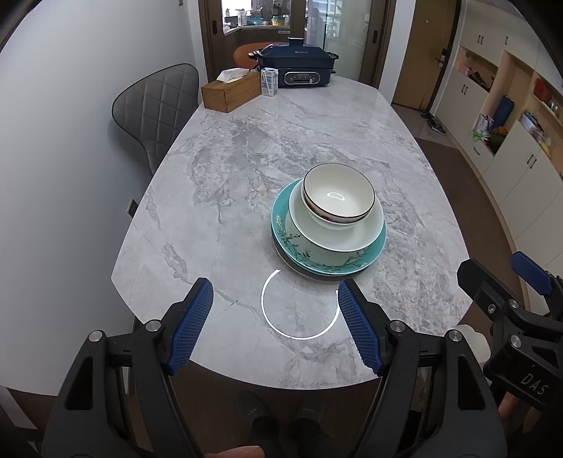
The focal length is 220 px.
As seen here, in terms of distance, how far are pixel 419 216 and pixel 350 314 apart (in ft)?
1.519

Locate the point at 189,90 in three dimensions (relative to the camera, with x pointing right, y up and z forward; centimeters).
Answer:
(-41.9, 66.9, 86.3)

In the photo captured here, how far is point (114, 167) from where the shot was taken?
0.769m

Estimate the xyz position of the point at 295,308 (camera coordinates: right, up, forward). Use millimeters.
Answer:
(34, -137, 349)

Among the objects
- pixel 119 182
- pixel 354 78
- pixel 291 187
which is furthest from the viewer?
pixel 354 78

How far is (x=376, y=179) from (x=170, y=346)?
55.3 centimetres

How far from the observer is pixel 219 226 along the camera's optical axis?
0.436m

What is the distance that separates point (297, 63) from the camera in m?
0.687

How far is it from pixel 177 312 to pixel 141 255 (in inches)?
15.00

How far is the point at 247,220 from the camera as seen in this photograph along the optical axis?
0.445m

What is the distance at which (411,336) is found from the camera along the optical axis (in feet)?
0.239

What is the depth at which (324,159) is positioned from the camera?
539 mm

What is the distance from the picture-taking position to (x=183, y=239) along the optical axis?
16.44 inches

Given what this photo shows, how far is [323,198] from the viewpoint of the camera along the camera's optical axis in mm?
336

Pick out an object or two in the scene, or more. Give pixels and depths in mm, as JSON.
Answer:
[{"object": "teal flowered plate", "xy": [299, 248], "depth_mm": 361}, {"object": "grey marble table", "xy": [246, 158], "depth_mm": 542}, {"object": "wooden tissue box", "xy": [230, 93], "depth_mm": 634}, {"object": "larger white bowl", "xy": [346, 236], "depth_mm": 333}, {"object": "dark blue electric cooker", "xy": [295, 68], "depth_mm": 706}, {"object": "grey quilted chair", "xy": [155, 109], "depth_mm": 756}]

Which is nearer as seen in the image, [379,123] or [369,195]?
[369,195]

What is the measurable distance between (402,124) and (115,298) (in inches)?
58.27

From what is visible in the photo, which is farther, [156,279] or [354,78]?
[354,78]
